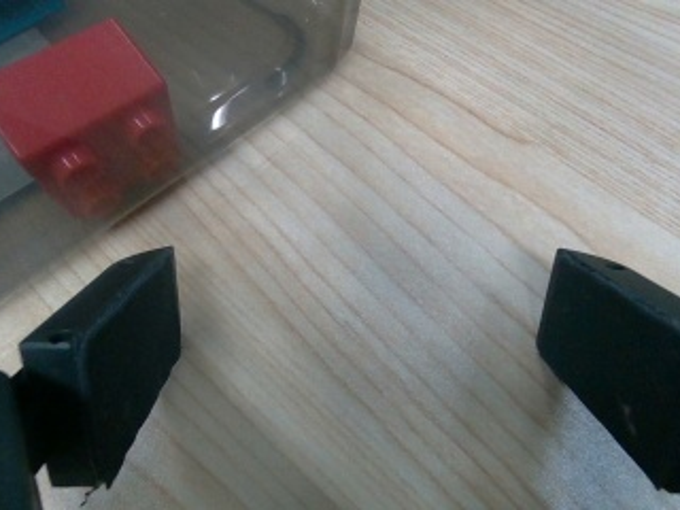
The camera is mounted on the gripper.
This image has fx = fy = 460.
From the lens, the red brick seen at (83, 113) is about 85 millimeters away.
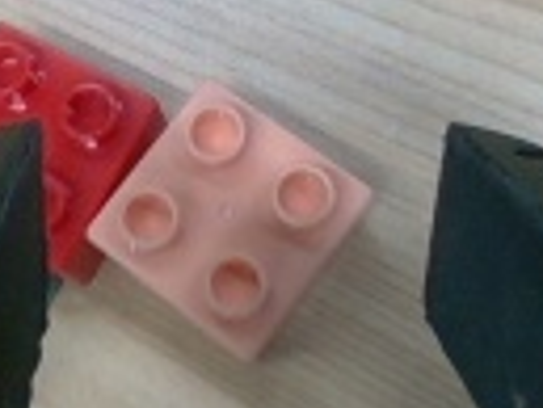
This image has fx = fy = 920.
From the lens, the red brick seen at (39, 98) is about 143 millimeters away.
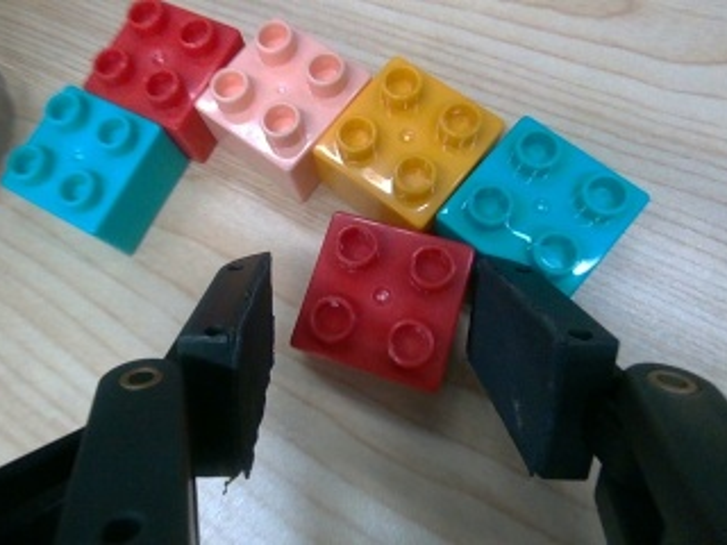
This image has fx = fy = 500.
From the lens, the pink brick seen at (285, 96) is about 117 millimeters away.
